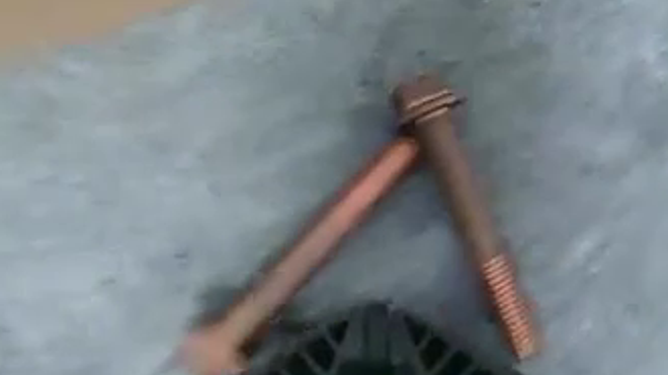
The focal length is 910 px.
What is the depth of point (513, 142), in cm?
24.1
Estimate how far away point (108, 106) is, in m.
0.228
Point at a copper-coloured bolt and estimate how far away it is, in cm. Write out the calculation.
Position in the image: (422, 102)
Endpoints: (416, 79), (541, 338)
Size in the image = √((541 - 416)² + (338 - 79)²) = 288 px
Real size ≈ 7.3 cm
Depth = focal length · real size / size in the image = 910 · 7.3 / 288 = 23.1 cm
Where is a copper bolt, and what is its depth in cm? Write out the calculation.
Position in the image: (215, 347)
Endpoints: (195, 371), (416, 159)
Size in the image = √((416 - 195)² + (371 - 159)²) = 306 px
Real size ≈ 7.3 cm
Depth = focal length · real size / size in the image = 910 · 7.3 / 306 = 21.7 cm
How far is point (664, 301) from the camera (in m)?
0.240
